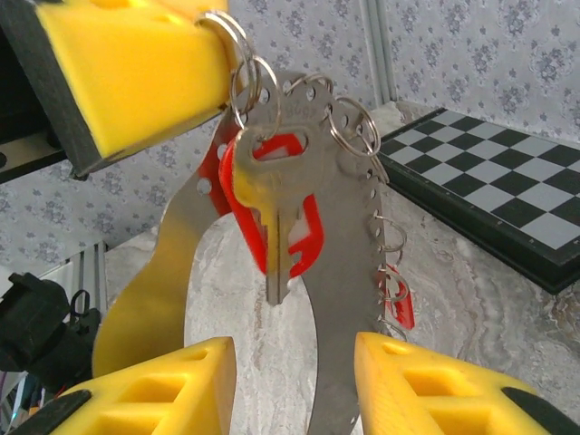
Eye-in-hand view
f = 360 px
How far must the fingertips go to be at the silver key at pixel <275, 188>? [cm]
Roughly 4.4 centimetres.
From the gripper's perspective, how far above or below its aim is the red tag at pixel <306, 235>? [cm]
Up by 2.0 centimetres.
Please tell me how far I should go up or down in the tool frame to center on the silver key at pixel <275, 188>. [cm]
Up by 3.9 centimetres.
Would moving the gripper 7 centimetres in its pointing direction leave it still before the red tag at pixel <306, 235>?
No.
